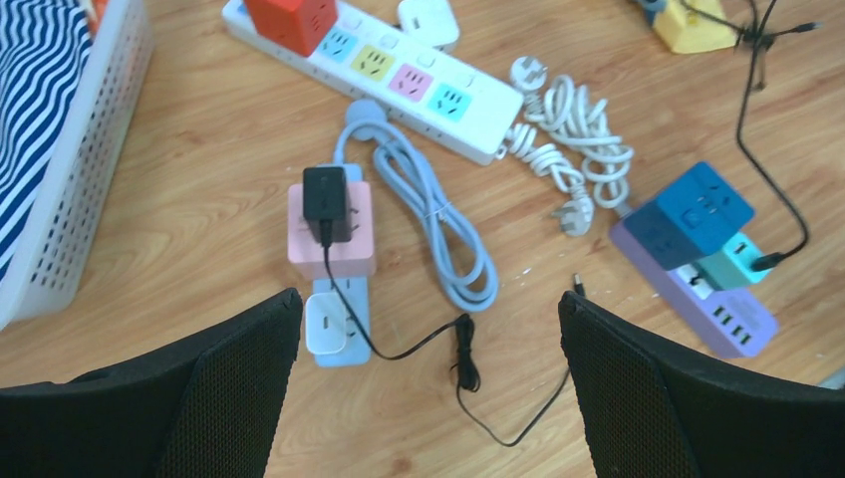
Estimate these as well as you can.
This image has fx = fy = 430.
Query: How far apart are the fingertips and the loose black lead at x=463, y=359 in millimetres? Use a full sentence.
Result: The Euclidean distance from the gripper fingertips to the loose black lead at x=463, y=359 is 225 millimeters.
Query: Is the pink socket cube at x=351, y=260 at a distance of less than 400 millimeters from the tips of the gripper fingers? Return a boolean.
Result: True
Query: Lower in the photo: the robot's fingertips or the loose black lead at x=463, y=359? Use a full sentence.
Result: In the photo, the loose black lead at x=463, y=359 appears lower than the robot's fingertips.
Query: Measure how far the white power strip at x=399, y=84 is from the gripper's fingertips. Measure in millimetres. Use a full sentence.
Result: Distance from the claw tips to the white power strip at x=399, y=84 is estimated at 311 millimeters.
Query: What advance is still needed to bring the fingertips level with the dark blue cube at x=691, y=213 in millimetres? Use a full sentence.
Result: Looking down the gripper's axis, the fingertips are behind the dark blue cube at x=691, y=213 by 151 millimeters.
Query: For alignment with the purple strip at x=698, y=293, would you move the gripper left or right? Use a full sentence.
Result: The side of the gripper that the purple strip at x=698, y=293 is on is the right.
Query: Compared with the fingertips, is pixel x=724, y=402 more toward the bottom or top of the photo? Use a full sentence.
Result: Pixel x=724, y=402 is closer to the bottom edge than the fingertips.
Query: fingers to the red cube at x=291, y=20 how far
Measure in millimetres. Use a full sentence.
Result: The red cube at x=291, y=20 lies roughly 321 millimeters from the fingertips.
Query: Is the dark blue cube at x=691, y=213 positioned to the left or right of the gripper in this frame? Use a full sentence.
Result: With the gripper as reference, the dark blue cube at x=691, y=213 sits to the right.
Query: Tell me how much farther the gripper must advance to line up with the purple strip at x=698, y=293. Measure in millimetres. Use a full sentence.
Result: The gripper's remaining advance to be level with the purple strip at x=698, y=293 is 130 millimeters.
